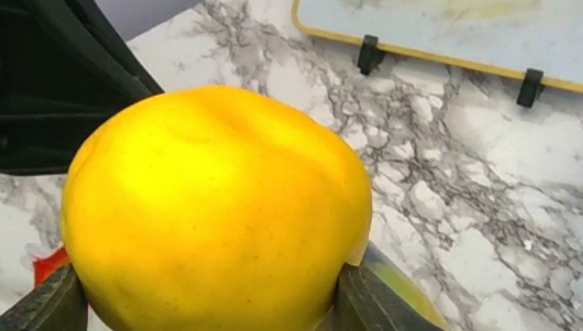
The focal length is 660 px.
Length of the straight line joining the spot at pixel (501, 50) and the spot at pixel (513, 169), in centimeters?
10.5 cm
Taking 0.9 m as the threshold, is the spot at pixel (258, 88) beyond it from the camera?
nope
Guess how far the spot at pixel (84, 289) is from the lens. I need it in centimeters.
12.8 cm
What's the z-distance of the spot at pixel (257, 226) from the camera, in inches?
5.0 in
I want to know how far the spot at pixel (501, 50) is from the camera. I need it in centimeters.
57.3 cm
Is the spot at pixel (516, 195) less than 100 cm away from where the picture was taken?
yep
